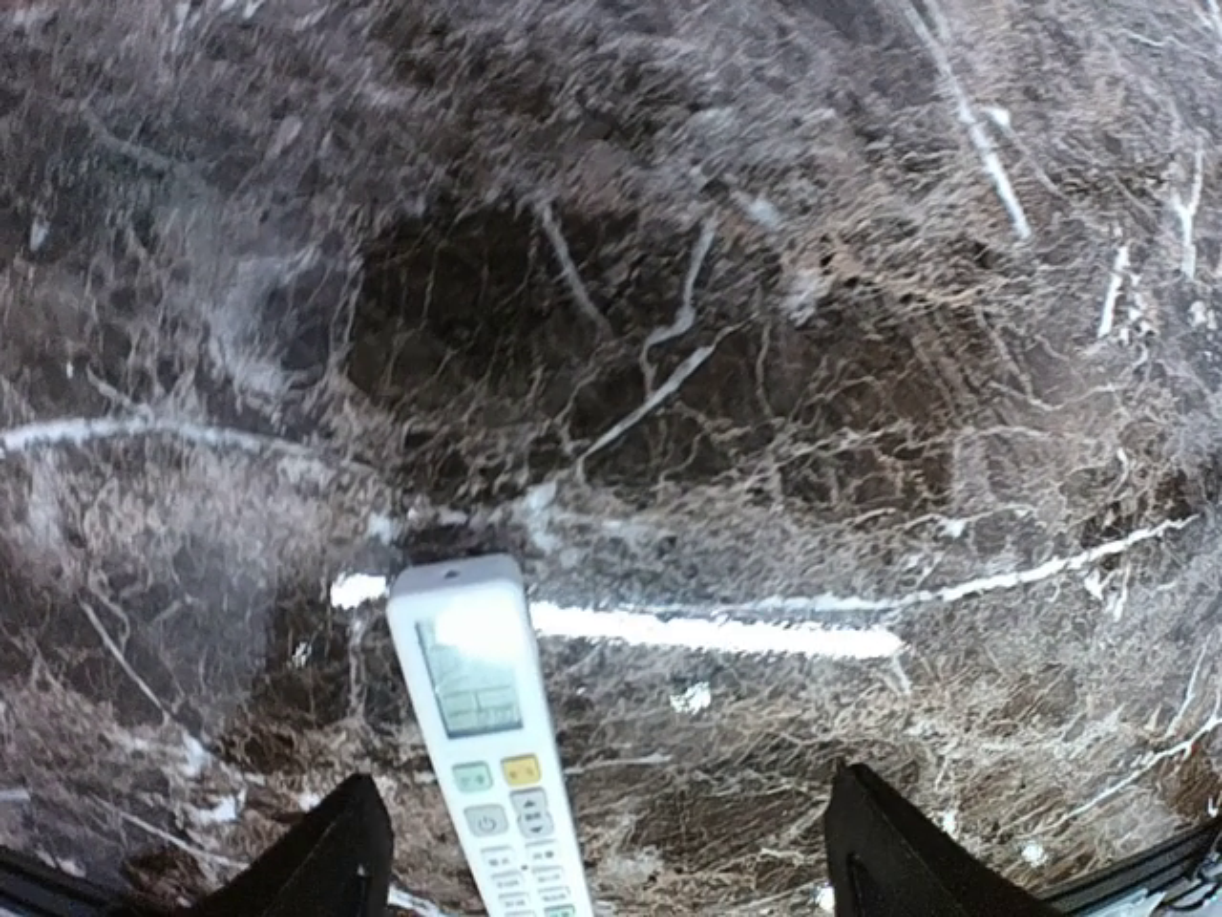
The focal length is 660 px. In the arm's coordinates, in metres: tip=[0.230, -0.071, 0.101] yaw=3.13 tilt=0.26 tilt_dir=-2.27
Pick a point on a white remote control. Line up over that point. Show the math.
White remote control: pixel (461, 621)
Where the gripper would land: (551, 587)
Offset right in the picture ≈ -0.025 m
Offset up in the picture ≈ 0.000 m
Picture right, in the arm's axes = (cos(yaw), sin(yaw)) = (cos(3.13), sin(3.13)) = (-1.000, 0.012)
Picture up, in the arm's axes = (-sin(yaw), cos(yaw)) = (-0.012, -1.000)
Move = offset right * picture right + offset up * picture up = -0.025 * (-1.000, 0.012) + 0.000 * (-0.012, -1.000) = (0.025, 0.000) m
Target = tip + move = (0.230, -0.071) + (0.025, 0.000) = (0.255, -0.071) m
Distance to move = sqrt(0.025^2 + 0.000^2) = 0.025 m
Lined up before the move (within 0.02 m)? 0.025 >= 0.02, so no
